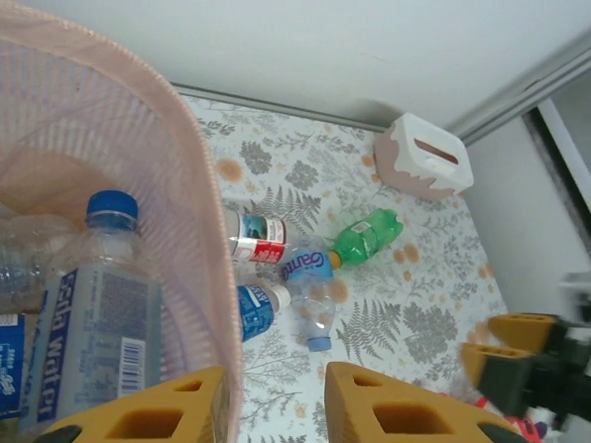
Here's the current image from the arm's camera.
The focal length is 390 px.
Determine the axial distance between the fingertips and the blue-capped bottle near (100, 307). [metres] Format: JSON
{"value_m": 0.096}
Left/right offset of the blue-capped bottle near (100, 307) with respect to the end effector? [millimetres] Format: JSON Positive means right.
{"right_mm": -90}
